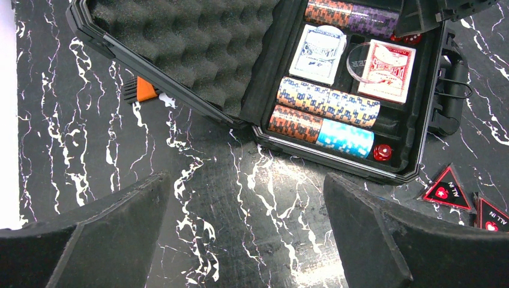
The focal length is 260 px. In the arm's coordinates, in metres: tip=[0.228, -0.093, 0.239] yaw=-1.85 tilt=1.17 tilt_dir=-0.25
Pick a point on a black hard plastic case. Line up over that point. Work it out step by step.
Black hard plastic case: pixel (400, 132)
Spot straight below the gripper: (259, 204)
Error right in the image ≈ 0.195 m
Error up in the image ≈ 0.096 m
Image right, in the arm's axes = (cos(yaw), sin(yaw)) = (cos(-1.85), sin(-1.85)) = (-0.276, -0.961)
Image up, in the arm's axes = (-sin(yaw), cos(yaw)) = (0.961, -0.276)
Move = error right × image right + error up × image up = 0.195 × (-0.276, -0.961) + 0.096 × (0.961, -0.276) = (0.038, -0.214) m
Goal = tip + move = (0.228, -0.093) + (0.038, -0.214) = (0.266, -0.307) m
Length of the move = √(0.038² + (-0.214)²) = 0.217 m
Lined up to begin with (within 0.02 m)? 0.217 ≥ 0.02, so no
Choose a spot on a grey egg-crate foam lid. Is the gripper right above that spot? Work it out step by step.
Grey egg-crate foam lid: pixel (197, 37)
Spot straight below the gripper: (259, 204)
Error right in the image ≈ -0.064 m
Error up in the image ≈ 0.177 m
Image right, in the arm's axes = (cos(yaw), sin(yaw)) = (cos(-1.85), sin(-1.85)) = (-0.276, -0.961)
Image up, in the arm's axes = (-sin(yaw), cos(yaw)) = (0.961, -0.276)
Move = error right × image right + error up × image up = -0.064 × (-0.276, -0.961) + 0.177 × (0.961, -0.276) = (0.188, 0.013) m
Goal = tip + move = (0.228, -0.093) + (0.188, 0.013) = (0.416, -0.080) m
Length of the move = √(0.188² + 0.013²) = 0.188 m
Lined up (within 0.02 m)? 0.188 ≥ 0.02, so no
